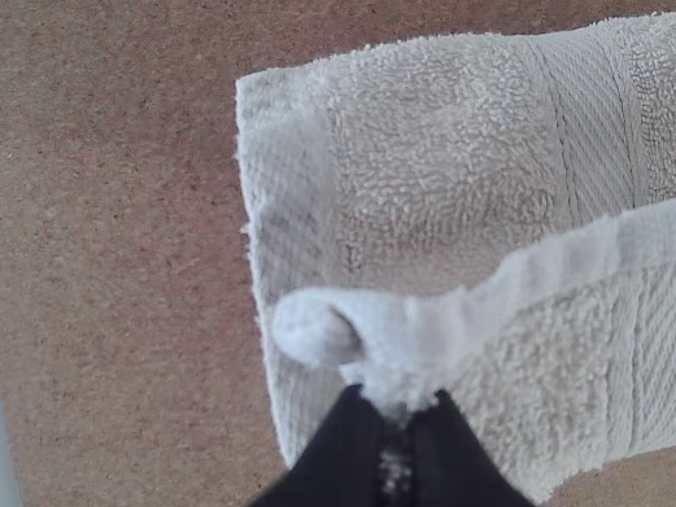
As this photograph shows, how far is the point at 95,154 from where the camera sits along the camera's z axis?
0.626 feet

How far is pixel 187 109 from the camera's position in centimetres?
18.9

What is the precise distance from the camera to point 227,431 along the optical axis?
19.7 cm

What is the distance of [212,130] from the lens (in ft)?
0.620

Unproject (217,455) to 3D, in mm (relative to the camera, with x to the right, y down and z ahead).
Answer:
(-36, 59, 198)

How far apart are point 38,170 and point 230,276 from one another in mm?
67

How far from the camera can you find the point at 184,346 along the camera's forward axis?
19.5 cm

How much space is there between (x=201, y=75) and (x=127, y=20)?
0.030 m

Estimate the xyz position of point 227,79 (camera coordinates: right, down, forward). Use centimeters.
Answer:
(-3.0, -4.7, 18.7)

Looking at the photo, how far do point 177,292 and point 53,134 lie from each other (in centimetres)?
6.0

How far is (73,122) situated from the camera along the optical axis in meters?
0.190

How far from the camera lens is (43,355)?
197 mm

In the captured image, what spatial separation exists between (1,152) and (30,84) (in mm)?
22

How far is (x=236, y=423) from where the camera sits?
0.645 feet

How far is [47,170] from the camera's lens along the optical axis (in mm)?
192

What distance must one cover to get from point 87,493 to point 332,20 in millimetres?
160

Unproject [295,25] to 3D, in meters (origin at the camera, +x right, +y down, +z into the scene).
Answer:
(-0.012, -0.062, 0.185)

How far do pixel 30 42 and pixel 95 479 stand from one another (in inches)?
5.33
